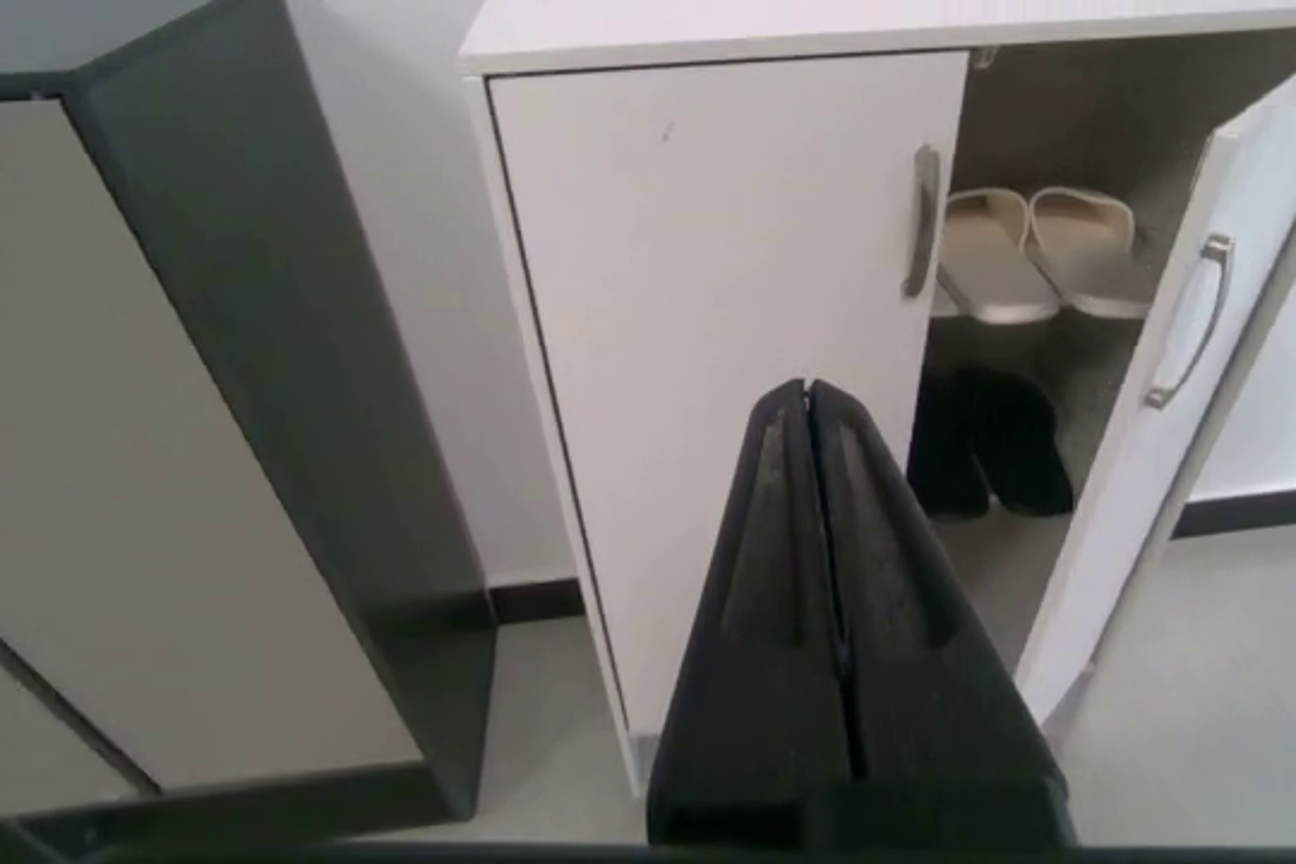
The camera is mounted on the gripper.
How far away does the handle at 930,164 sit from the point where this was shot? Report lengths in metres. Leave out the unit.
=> 0.422
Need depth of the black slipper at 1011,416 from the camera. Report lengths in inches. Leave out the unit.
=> 28.8
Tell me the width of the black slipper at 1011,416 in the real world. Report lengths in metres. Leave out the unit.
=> 0.081
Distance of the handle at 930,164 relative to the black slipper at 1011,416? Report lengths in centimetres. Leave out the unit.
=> 36.6
